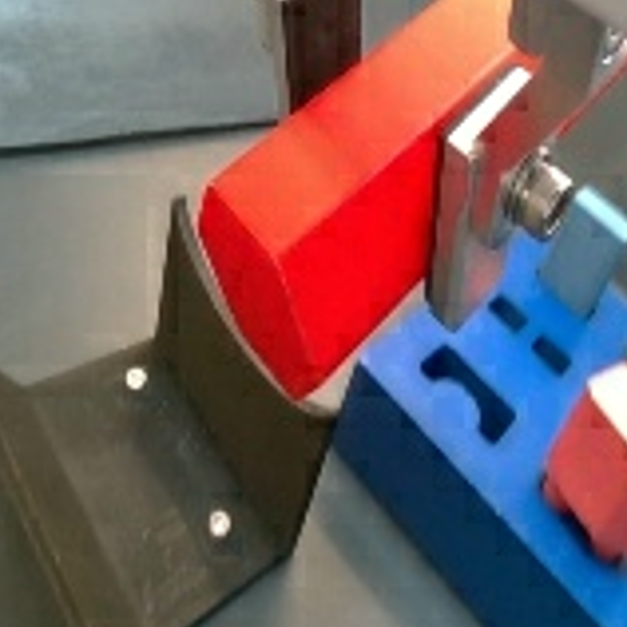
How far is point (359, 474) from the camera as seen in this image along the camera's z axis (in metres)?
0.34

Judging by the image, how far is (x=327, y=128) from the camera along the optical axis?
131mm

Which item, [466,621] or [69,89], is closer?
[466,621]

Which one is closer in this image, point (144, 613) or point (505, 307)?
point (144, 613)

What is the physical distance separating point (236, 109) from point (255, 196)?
1.350 feet

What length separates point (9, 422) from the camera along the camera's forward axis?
260 mm

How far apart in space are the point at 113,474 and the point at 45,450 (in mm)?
29

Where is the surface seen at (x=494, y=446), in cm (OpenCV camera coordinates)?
(9.1, 5.0, 30.5)

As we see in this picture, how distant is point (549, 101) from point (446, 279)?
38 millimetres

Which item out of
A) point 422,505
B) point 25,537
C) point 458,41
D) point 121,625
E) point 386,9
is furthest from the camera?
point 386,9

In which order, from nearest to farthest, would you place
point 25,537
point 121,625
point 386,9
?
point 121,625
point 25,537
point 386,9

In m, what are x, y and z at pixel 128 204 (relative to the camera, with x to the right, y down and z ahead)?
(-0.121, -0.054, 0.419)

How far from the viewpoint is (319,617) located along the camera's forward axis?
0.28m

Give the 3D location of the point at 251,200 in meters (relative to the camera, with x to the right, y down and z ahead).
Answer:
(-0.012, -0.017, 0.124)

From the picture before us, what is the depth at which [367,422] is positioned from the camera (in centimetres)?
32.1

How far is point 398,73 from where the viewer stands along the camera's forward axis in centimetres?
13.8

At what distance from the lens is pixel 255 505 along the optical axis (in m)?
0.30

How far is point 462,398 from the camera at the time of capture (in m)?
0.32

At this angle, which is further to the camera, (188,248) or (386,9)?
(386,9)

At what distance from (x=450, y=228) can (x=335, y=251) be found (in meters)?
0.03

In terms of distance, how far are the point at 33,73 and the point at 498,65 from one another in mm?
370

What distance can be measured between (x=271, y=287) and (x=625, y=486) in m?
0.20

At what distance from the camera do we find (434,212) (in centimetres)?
13.9
